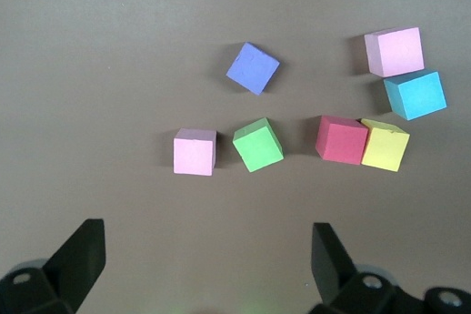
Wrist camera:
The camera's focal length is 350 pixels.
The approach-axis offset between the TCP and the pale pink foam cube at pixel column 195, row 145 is 395 mm.
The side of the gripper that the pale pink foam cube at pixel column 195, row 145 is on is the left.
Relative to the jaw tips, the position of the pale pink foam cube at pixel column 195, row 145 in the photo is higher.
